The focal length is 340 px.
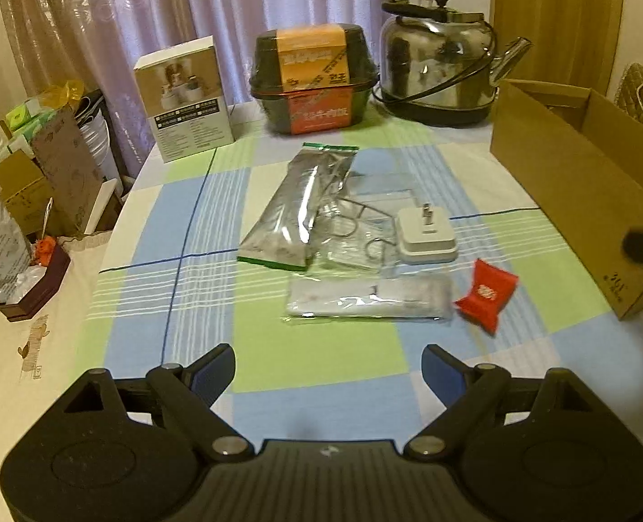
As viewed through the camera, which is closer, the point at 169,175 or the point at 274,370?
the point at 274,370

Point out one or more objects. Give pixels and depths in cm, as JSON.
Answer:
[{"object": "steel kettle", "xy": [440, 60], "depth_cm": 45.7}, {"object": "checked blue-and-green tablecloth", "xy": [191, 232], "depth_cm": 40.5}]

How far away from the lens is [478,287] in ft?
0.943

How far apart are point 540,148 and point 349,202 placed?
0.854 feet

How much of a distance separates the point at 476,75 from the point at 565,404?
0.555 meters

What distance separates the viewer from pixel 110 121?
4.220 ft

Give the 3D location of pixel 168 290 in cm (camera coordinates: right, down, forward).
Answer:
(-16.9, 3.2, 34.4)

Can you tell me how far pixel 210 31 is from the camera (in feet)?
3.811

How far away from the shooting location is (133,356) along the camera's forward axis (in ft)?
0.950

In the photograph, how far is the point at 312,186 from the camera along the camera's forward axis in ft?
1.180

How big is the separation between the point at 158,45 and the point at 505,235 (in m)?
1.500

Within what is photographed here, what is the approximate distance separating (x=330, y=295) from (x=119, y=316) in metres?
0.237

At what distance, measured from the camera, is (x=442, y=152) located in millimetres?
479

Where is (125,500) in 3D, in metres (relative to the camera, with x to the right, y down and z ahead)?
(-0.034, 0.040, 0.039)

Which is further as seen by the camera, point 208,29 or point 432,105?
point 208,29

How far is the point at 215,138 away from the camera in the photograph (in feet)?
1.749

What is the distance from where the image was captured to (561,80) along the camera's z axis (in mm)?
667

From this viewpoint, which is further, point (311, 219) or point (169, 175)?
point (169, 175)
